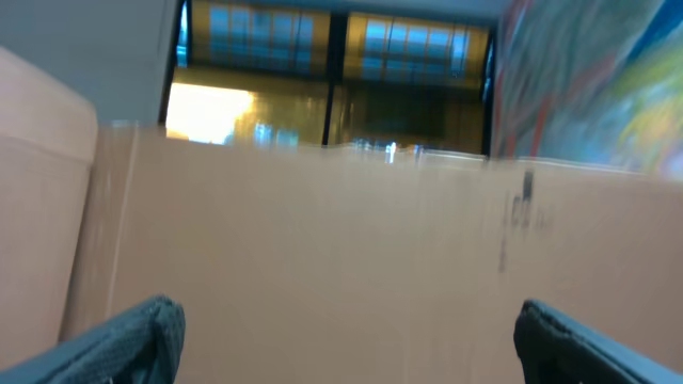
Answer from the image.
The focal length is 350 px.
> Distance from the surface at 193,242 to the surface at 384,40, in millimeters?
That's roughly 3430 mm.
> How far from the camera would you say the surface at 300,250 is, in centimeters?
The surface at 300,250 sits about 76.5 cm away.
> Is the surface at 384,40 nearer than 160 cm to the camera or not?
No.
